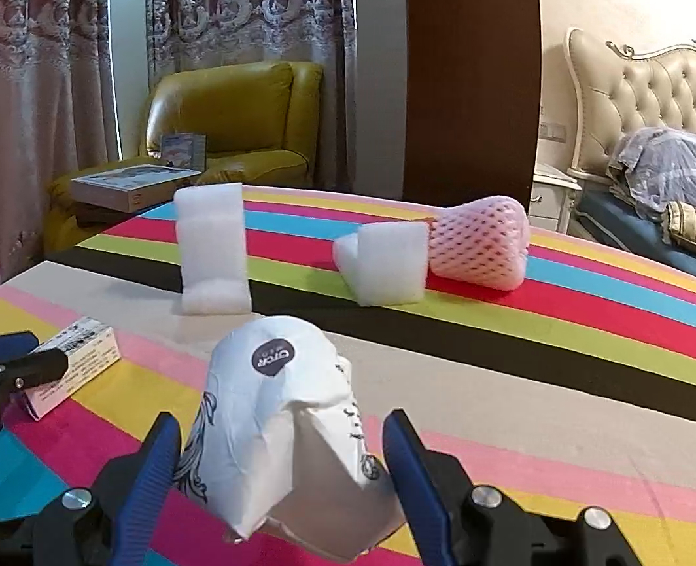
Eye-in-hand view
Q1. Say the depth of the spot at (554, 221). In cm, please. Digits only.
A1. 155.1

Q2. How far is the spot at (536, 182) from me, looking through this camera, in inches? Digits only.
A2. 58.4

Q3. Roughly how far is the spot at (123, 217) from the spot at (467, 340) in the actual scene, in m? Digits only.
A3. 1.117

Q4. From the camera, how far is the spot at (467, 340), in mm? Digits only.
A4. 255

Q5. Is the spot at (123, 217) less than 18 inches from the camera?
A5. no

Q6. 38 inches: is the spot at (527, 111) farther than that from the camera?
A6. no

